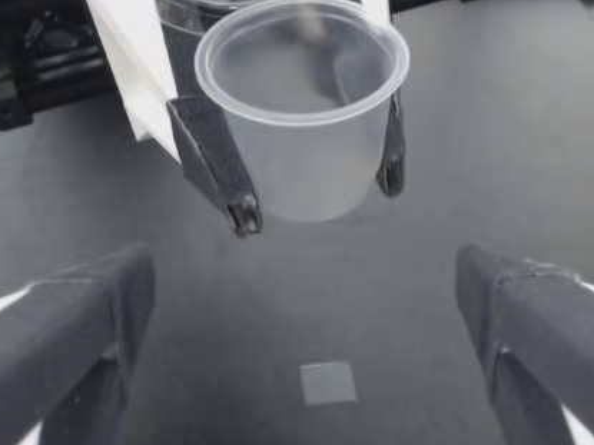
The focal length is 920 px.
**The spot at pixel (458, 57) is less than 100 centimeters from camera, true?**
yes

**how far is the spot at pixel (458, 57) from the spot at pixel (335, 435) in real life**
252 millimeters

